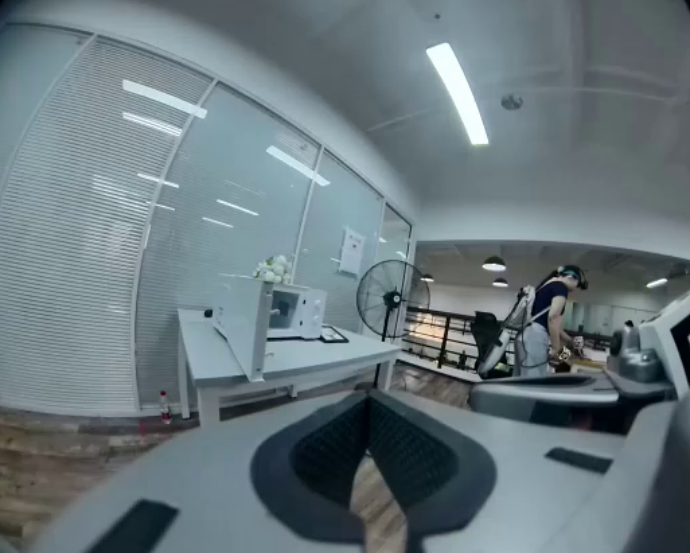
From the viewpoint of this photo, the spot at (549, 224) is 1824 mm away.
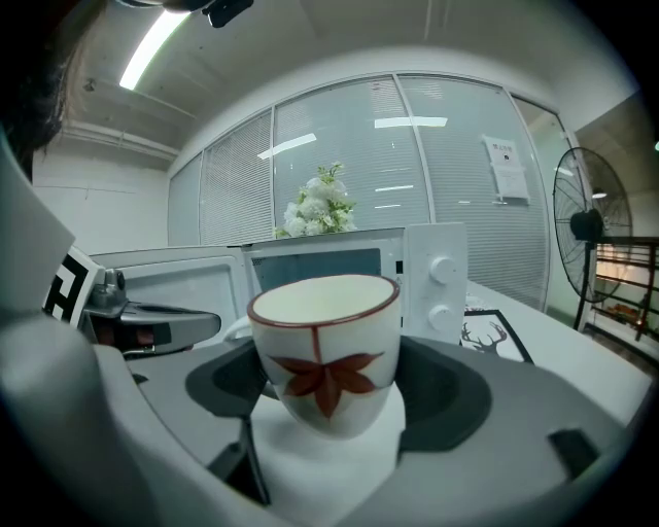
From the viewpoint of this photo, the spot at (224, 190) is 1276 mm away.
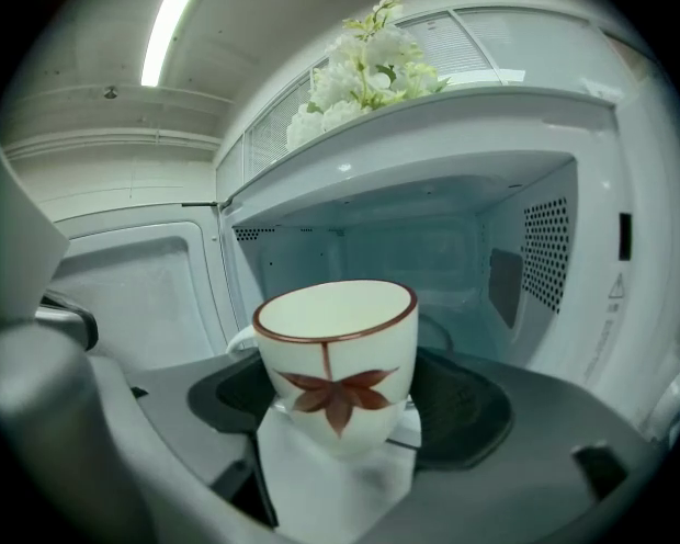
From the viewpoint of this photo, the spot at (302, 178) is 102 mm away.
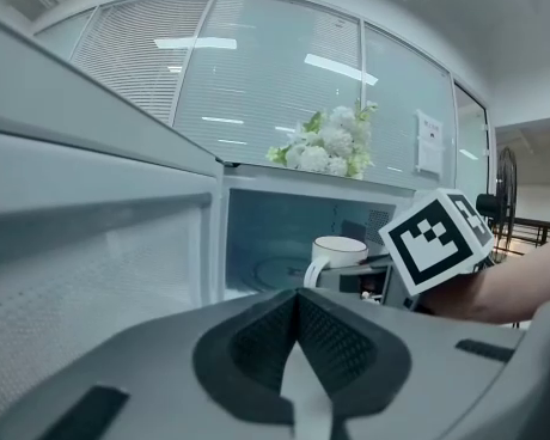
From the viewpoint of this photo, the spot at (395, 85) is 910 mm away.
